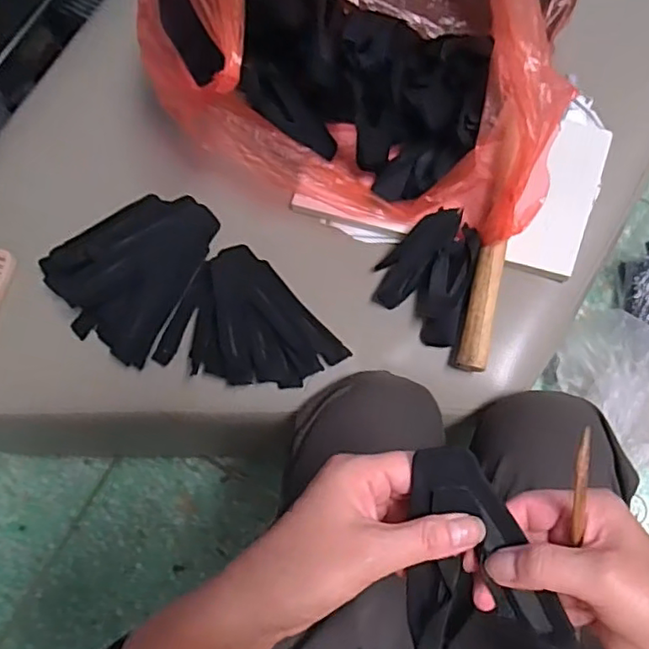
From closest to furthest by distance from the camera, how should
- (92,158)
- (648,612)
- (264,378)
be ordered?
(648,612)
(264,378)
(92,158)

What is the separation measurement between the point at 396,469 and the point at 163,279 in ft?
1.269

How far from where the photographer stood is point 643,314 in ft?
2.634

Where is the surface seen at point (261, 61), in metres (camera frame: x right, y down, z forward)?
(-0.051, -0.248, 0.635)

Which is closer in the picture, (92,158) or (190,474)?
(92,158)

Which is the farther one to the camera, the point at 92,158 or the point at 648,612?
the point at 92,158

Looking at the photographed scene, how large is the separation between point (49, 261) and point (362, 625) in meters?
0.430

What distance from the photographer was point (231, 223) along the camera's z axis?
645mm

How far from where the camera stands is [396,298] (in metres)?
0.575

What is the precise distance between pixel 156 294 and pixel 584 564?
473 mm

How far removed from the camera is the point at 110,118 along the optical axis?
2.296 feet

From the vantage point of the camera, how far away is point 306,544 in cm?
26.9

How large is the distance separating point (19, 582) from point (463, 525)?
87.1 cm

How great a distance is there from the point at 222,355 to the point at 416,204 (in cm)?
23.0

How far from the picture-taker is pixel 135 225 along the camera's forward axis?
62.0 cm

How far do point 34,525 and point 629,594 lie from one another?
3.020 ft

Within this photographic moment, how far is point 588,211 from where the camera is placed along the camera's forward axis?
0.564m

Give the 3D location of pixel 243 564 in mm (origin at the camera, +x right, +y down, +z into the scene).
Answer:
(-35, 113, 277)

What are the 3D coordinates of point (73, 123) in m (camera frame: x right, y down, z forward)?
(-0.249, -0.201, 0.711)

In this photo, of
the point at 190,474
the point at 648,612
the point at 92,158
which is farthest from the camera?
the point at 190,474

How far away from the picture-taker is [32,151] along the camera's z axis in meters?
0.714

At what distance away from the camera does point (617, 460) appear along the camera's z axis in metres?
0.497
